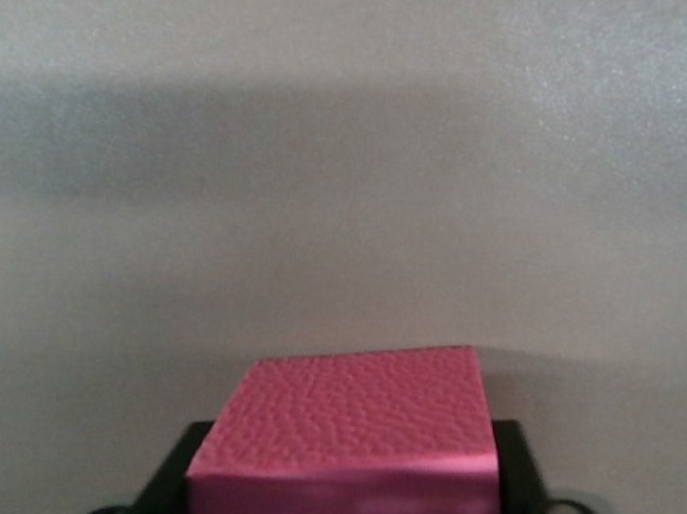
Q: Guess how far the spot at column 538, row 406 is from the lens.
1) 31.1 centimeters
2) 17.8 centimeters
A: 2) 17.8 centimeters
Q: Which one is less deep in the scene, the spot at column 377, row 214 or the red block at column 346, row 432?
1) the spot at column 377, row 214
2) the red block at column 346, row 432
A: 2) the red block at column 346, row 432
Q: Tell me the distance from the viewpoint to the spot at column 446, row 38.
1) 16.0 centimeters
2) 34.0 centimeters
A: 1) 16.0 centimeters
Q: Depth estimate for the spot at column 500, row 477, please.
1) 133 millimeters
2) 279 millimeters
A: 1) 133 millimeters
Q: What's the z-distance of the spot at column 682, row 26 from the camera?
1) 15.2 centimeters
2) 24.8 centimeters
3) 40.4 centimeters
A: 1) 15.2 centimeters
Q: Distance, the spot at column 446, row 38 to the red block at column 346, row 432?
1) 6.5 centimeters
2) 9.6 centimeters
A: 2) 9.6 centimeters
